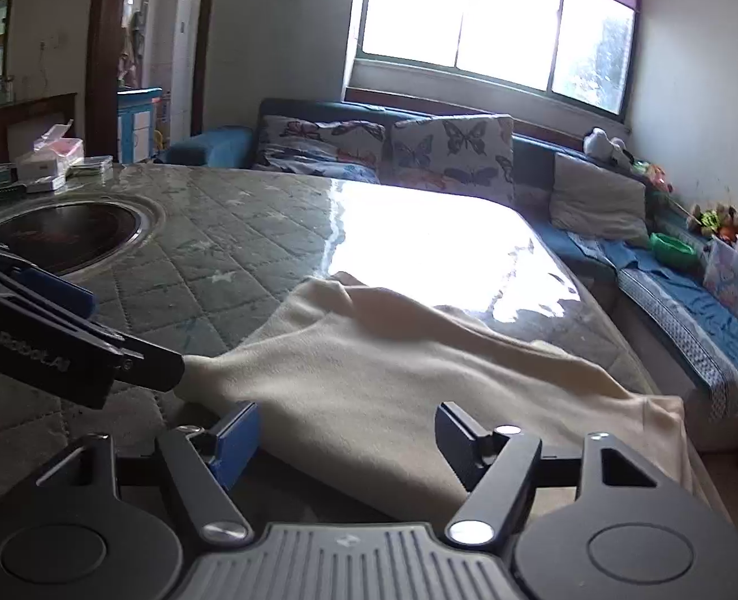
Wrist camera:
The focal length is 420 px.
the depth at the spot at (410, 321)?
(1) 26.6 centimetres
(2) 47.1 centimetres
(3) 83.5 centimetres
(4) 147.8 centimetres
(1)
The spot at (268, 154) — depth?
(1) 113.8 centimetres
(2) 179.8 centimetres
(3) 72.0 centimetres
(2)
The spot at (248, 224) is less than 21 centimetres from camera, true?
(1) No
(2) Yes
(1)
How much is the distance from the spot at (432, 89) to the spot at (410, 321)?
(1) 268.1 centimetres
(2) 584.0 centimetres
(1)
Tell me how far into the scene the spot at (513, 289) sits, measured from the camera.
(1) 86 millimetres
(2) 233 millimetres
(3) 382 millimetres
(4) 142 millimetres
(3)
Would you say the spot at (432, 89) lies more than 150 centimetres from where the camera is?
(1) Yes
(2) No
(1)
